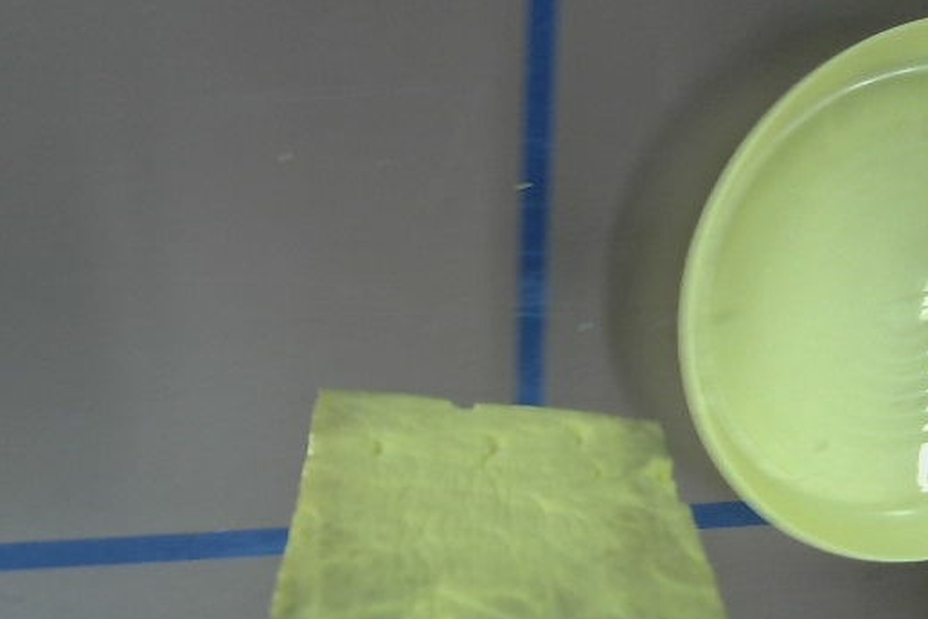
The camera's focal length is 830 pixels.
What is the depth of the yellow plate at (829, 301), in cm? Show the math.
Physical size ≈ 16.2 cm
Edge pixels: (828, 63), (828, 549)
Size in the image = 549 - 63 = 486 px
Distance from the camera = focal length · physical size / size in the image = 830 · 16.2 / 486 = 27.7 cm
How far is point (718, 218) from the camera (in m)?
0.277
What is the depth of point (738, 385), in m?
0.291
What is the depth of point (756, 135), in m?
0.270
